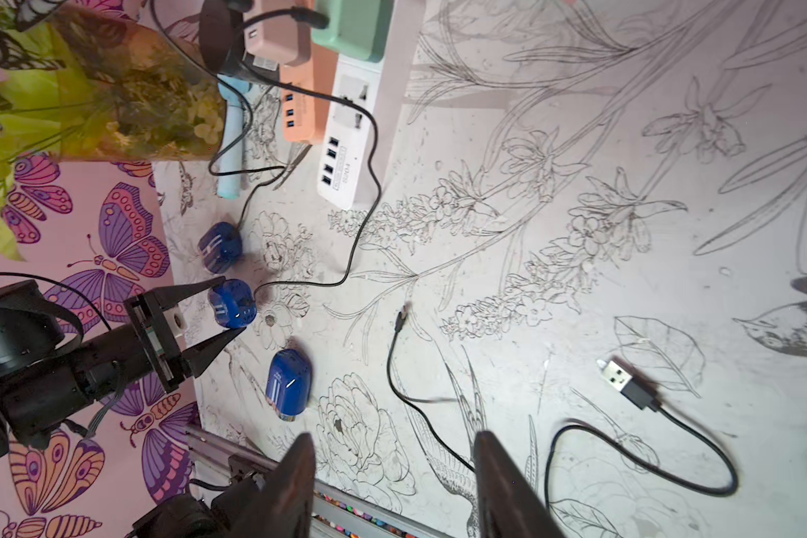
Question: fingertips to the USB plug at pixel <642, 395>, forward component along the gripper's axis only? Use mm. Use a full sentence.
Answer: Along where the gripper points, the separation between its tips and the USB plug at pixel <642, 395> is 81 mm.

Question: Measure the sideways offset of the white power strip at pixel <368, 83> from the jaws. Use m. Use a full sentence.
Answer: The TCP must translate sideways to align with the white power strip at pixel <368, 83>, by 0.020 m to the left.

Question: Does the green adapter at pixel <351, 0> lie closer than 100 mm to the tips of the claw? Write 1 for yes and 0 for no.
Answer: 0

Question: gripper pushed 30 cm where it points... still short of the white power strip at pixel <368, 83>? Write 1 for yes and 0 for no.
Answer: 0

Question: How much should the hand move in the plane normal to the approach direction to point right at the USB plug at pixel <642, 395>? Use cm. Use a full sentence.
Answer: In the gripper frame, pointing the fingers straight at the USB plug at pixel <642, 395> calls for a shift of 13.6 cm to the right and 6.5 cm down.

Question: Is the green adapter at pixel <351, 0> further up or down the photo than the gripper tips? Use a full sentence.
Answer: In the photo, the green adapter at pixel <351, 0> appears further up.

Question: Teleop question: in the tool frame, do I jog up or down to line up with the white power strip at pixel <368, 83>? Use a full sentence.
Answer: To aim directly at the white power strip at pixel <368, 83>, the end effector must shift, in its own frame, up.

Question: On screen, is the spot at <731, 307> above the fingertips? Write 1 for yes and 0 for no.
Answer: 1.

